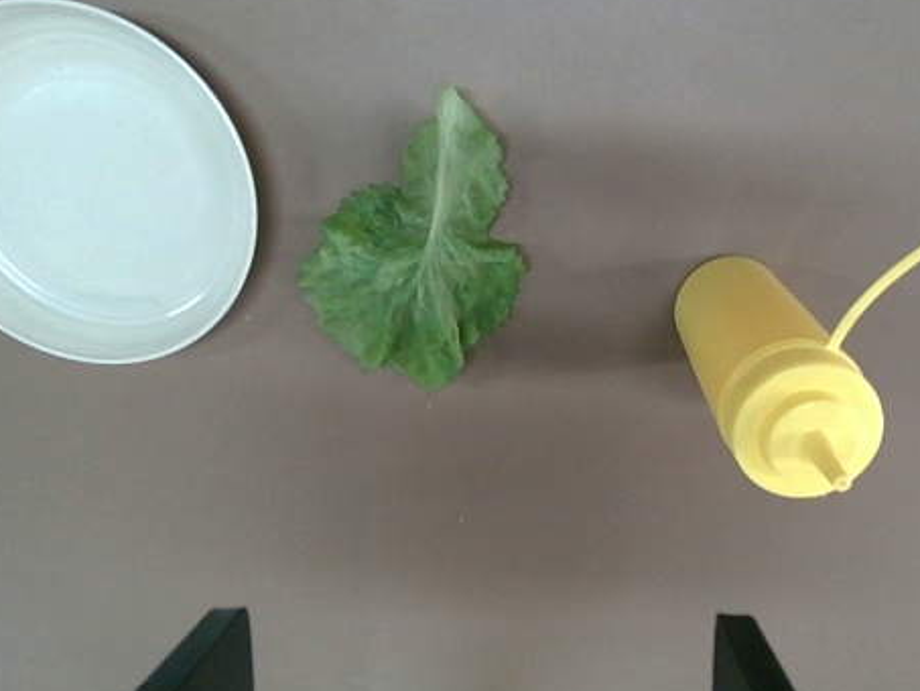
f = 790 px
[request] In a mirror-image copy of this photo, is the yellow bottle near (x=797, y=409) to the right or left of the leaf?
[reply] Left
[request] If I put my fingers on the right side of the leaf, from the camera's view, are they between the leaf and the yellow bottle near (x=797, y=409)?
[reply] Yes
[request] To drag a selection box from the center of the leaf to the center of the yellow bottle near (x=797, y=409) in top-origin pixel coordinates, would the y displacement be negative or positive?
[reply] Positive
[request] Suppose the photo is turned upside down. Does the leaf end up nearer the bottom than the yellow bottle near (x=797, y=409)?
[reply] Yes
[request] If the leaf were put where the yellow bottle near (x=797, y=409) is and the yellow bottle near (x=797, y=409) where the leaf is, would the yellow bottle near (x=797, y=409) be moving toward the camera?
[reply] No
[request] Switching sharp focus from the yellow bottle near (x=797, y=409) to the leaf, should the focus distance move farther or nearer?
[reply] Farther
